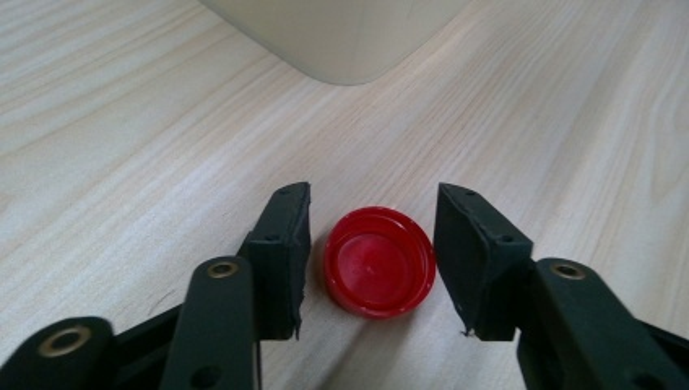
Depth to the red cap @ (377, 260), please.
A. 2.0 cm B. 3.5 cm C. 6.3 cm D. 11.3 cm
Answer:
D
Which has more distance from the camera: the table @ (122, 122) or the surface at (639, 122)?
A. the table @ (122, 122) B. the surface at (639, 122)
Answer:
B
